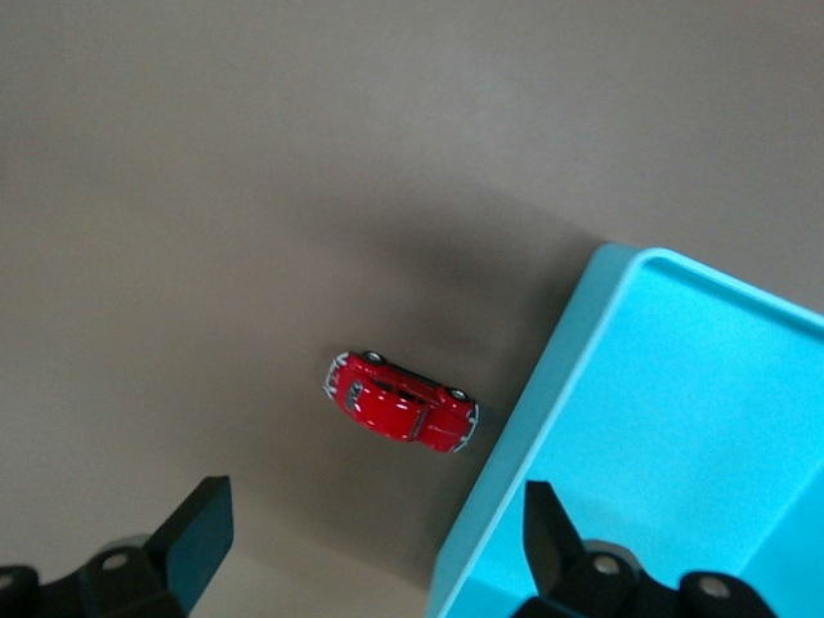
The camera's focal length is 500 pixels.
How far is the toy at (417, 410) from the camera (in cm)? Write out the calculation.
Real size ≈ 11.7 cm
Edge pixels: (328, 371), (472, 434)
Size in pixels = √((472 - 328)² + (434 - 371)²) = 157 px
Depth = focal length × real size / size in pixels = 500 × 11.7 / 157 = 37.3 cm
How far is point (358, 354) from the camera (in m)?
0.378
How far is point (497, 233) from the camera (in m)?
0.345
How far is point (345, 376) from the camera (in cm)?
36.6
